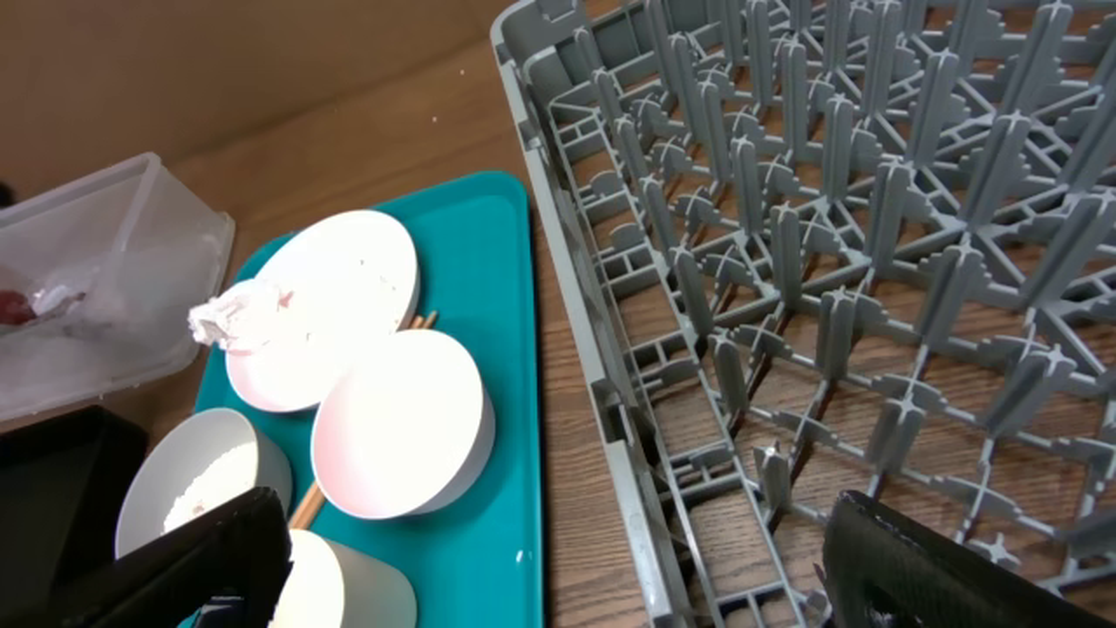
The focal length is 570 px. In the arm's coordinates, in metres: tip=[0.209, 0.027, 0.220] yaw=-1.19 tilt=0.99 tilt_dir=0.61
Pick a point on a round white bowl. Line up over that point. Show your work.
Round white bowl: pixel (405, 424)
Going straight down, the gripper lands at: (682, 584)
Offset right in the picture ~ -0.184 m
Offset up in the picture ~ 0.106 m
Picture right, in the arm's axes = (cos(yaw), sin(yaw)) = (cos(-1.19), sin(-1.19)) = (0.372, -0.928)
Picture up, in the arm's axes = (-sin(yaw), cos(yaw)) = (0.928, 0.372)
Move = offset right * picture right + offset up * picture up = -0.184 * (0.372, -0.928) + 0.106 * (0.928, 0.372) = (0.030, 0.210) m
Target = tip + move = (0.209, 0.027) + (0.030, 0.210) = (0.239, 0.237) m
Length of the move = sqrt(0.030**2 + 0.210**2) = 0.212 m
Already lined up (within 0.02 m)? 0.212 >= 0.02, so no
